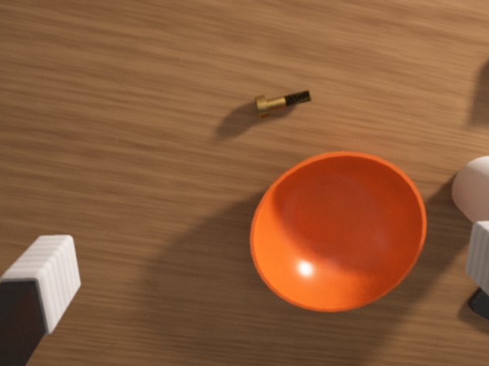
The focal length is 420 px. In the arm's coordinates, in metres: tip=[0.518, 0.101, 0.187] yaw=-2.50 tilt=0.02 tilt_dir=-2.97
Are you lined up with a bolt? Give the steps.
Bolt: pixel (280, 102)
Spot straight below the gripper: (238, 104)
Gap right in the picture ≈ 0.032 m
Gap up in the picture ≈ 0.003 m
Picture right, in the arm's axes = (cos(yaw), sin(yaw)) = (cos(-2.50), sin(-2.50)) = (-0.801, -0.598)
Picture up, in the arm's axes = (-sin(yaw), cos(yaw)) = (0.598, -0.801)
Move = gap right × picture right + gap up × picture up = 0.032 × (-0.801, -0.598) + 0.003 × (0.598, -0.801) = (-0.024, -0.022) m
Target = tip + move = (0.518, 0.101) + (-0.024, -0.022) = (0.494, 0.079) m
Distance to move = √((-0.024)² + (-0.022)²) = 0.033 m
Lined up (within 0.02 m)? 0.033 ≥ 0.02, so no
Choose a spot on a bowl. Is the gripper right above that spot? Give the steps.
Bowl: pixel (338, 231)
Spot straight below the gripper: (238, 104)
Gap right in the picture ≈ 0.089 m
Gap up in the picture ≈ -0.119 m
Picture right, in the arm's axes = (cos(yaw), sin(yaw)) = (cos(-2.50), sin(-2.50)) = (-0.801, -0.598)
Picture up, in the arm's axes = (-sin(yaw), cos(yaw)) = (0.598, -0.801)
Move = gap right × picture right + gap up × picture up = 0.089 × (-0.801, -0.598) + (-0.119) × (0.598, -0.801) = (-0.142, 0.042) m
Target = tip + move = (0.518, 0.101) + (-0.142, 0.042) = (0.376, 0.143) m
Distance to move = √((-0.142)² + 0.042²) = 0.148 m
Lined up (within 0.02 m)? 0.148 ≥ 0.02, so no
